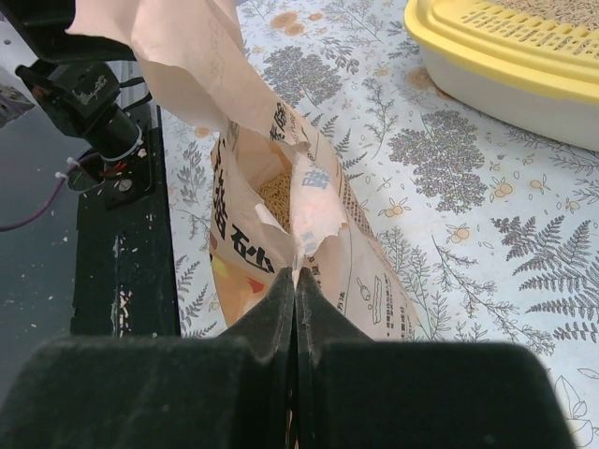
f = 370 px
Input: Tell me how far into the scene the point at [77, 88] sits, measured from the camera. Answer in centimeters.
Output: 39.8
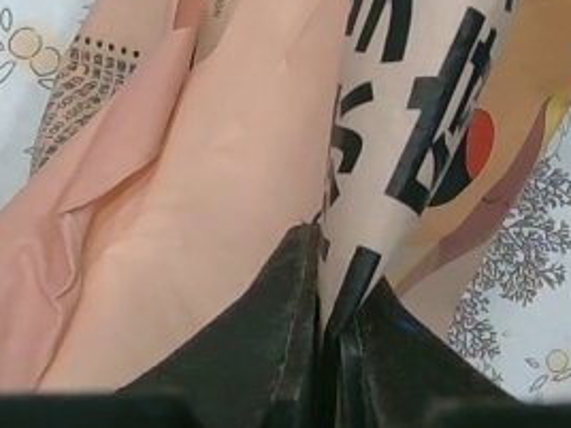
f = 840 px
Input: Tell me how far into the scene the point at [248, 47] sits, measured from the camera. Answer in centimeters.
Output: 15.9
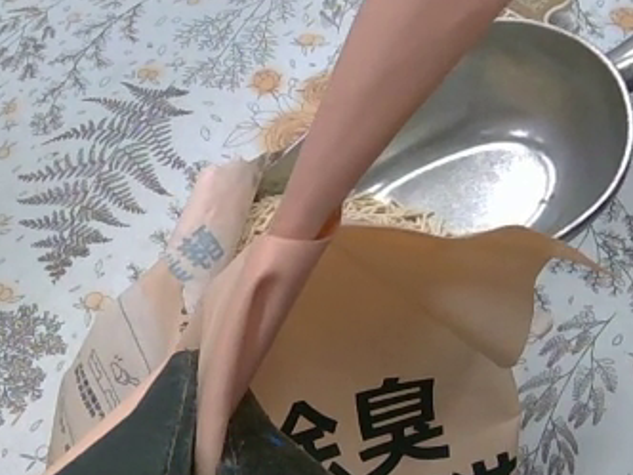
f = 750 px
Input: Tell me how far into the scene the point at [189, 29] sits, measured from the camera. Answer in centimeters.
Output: 51.8
